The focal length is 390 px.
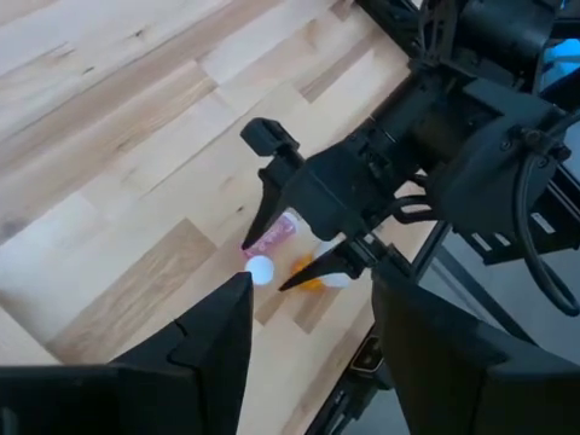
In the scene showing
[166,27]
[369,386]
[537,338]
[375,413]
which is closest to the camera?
[369,386]

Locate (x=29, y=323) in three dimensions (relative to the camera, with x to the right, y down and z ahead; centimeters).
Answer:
(-21.6, 8.7, 31.3)

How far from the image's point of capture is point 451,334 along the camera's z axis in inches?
2.74

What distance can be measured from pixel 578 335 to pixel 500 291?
47.7 cm

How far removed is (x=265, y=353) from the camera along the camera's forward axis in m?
0.386

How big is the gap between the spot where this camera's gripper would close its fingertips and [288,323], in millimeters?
309

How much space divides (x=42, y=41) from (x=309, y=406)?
459mm

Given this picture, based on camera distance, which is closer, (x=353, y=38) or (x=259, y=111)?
(x=259, y=111)

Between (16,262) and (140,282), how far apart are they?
0.103m

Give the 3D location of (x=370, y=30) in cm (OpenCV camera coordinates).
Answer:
(12.2, -28.4, 60.0)

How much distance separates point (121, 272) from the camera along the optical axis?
0.354m

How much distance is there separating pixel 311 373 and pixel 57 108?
14.47 inches

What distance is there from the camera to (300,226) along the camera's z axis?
1.464ft

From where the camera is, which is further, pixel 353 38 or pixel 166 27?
pixel 353 38

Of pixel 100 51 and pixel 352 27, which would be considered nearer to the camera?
pixel 100 51

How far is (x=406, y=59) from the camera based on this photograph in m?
0.614

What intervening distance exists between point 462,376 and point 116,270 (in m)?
0.346

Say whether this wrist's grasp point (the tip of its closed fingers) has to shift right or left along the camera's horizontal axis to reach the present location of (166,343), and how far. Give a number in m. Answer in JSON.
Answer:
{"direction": "left", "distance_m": 0.027}

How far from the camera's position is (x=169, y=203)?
0.393 metres

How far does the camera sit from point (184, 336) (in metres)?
0.068

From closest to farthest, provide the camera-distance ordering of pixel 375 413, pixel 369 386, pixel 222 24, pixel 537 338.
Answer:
pixel 369 386, pixel 375 413, pixel 222 24, pixel 537 338

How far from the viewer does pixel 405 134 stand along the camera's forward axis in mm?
271

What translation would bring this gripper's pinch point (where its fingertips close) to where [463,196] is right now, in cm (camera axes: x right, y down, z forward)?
(8.7, -3.2, 10.4)

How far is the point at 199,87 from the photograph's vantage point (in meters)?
0.449

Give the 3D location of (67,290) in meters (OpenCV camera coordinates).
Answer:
(-0.194, 0.064, 0.332)

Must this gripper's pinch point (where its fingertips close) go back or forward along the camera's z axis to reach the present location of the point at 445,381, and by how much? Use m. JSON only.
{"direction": "back", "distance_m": 0.040}
